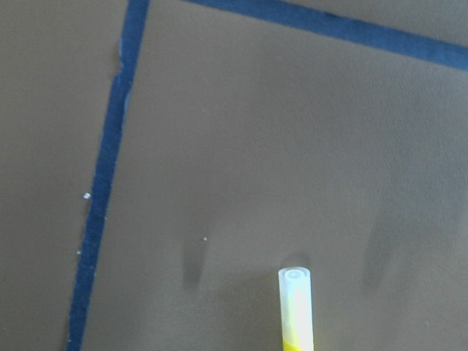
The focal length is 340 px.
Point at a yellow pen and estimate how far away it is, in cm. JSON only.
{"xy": [297, 310], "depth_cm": 16.9}
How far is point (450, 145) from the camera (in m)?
0.157
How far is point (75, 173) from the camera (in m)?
0.166
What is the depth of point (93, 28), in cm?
15.3
